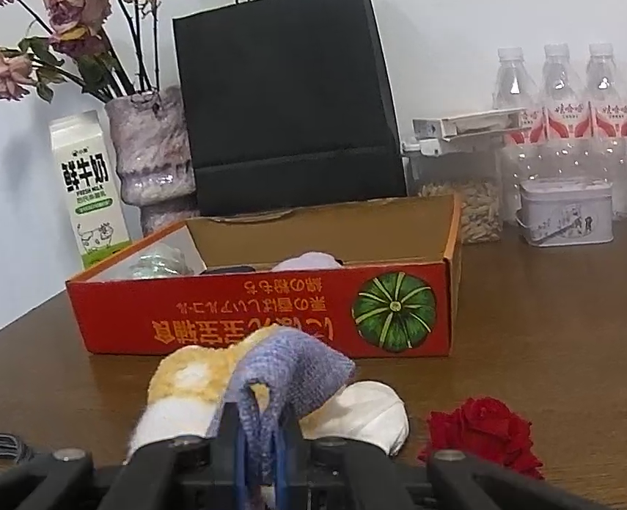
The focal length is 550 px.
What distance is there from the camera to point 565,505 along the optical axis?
0.068m

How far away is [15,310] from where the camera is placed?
0.983 meters

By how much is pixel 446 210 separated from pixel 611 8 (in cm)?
38.3

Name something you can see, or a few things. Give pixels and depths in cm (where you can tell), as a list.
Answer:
- tin (565, 213): 55.5 cm
- plush hamster (188, 382): 27.7 cm
- box (268, 314)
- purple cloth (290, 367)
- red fabric rose (482, 431): 22.9 cm
- black paper bag (284, 101): 62.9 cm

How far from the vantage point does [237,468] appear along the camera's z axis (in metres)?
0.094

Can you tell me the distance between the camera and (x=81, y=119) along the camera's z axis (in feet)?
2.224

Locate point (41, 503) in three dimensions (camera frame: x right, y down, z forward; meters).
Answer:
(-0.038, 0.036, 0.065)

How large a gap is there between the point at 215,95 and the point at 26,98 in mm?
432

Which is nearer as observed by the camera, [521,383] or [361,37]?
[521,383]

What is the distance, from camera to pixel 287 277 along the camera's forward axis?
383 mm

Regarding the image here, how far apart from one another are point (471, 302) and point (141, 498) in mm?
421

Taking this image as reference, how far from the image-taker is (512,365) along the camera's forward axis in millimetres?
348

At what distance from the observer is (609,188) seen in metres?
0.540

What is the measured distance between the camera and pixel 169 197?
27.20 inches

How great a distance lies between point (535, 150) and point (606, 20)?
0.215m

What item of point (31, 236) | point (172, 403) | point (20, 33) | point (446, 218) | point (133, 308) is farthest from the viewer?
point (31, 236)

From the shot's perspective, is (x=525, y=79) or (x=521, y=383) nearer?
(x=521, y=383)

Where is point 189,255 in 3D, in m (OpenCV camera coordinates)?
(-0.148, 0.000, 0.642)
